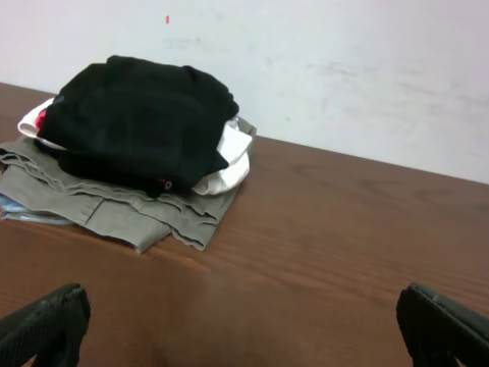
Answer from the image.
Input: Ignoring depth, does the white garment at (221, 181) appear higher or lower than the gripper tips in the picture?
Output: Higher
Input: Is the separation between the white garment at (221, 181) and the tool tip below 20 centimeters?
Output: Nope
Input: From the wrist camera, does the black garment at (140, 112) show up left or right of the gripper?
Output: Left
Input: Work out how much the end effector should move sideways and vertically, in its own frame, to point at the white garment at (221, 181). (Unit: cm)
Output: Left by 2.9 centimeters; down by 9.1 centimeters
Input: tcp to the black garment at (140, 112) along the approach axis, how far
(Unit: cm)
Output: 27.6 centimeters
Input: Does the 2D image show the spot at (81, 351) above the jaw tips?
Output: Nope
